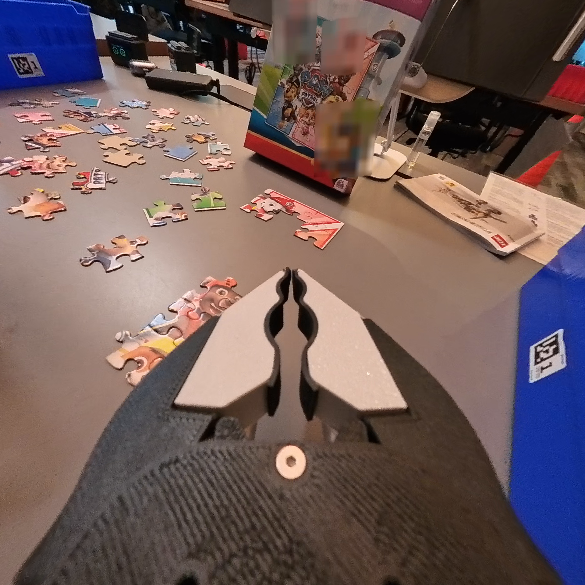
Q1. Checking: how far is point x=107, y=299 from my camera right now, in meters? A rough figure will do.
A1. Approximately 0.20 meters

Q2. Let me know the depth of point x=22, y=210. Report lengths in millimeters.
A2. Approximately 241 millimeters

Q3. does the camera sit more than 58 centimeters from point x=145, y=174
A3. No

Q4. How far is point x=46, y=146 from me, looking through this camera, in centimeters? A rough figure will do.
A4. Approximately 32 centimeters

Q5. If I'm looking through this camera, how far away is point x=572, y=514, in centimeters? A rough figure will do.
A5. Approximately 11 centimeters

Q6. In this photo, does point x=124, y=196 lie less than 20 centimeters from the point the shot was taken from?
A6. No

